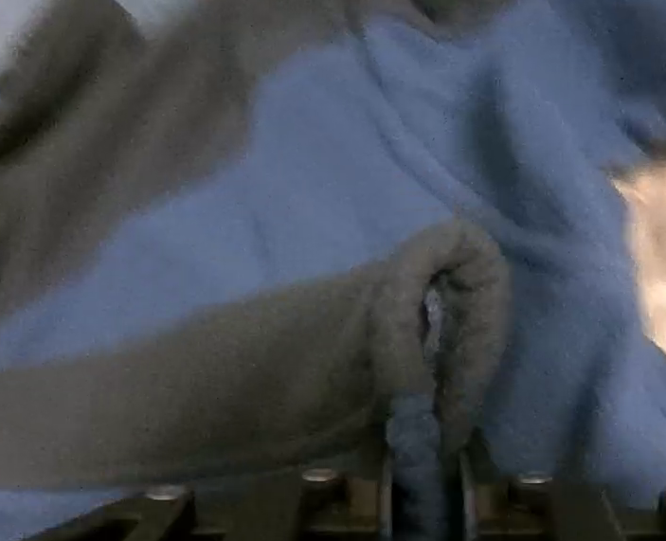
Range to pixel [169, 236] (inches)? 12.1 in
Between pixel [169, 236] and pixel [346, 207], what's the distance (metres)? 0.100 m
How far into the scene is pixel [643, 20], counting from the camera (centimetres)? 16.2 cm
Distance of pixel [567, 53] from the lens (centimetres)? 17.7 cm
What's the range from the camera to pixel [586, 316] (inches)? 6.2 in
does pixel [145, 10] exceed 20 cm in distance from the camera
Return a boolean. true
